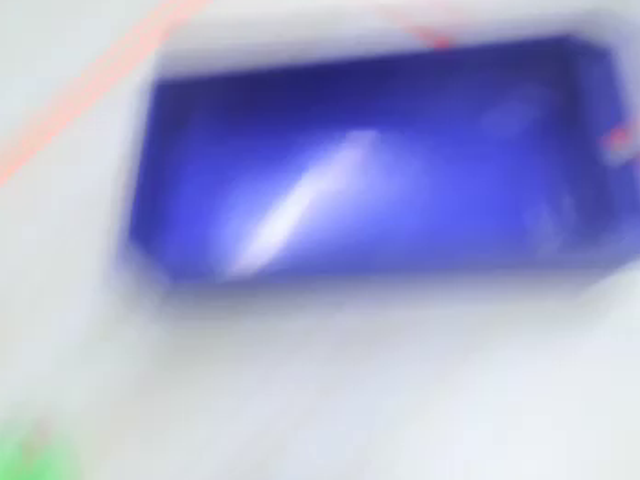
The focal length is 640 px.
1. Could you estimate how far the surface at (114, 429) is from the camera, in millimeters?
305 millimeters, roughly.
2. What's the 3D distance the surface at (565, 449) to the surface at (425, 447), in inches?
Roughly 2.2 inches.
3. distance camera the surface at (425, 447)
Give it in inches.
Roughly 11.1 inches from the viewpoint.
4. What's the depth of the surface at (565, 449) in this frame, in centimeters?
I'd say 27.8 centimeters.
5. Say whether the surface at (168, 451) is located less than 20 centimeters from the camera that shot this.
no
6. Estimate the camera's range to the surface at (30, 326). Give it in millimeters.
The depth is 335 millimeters.
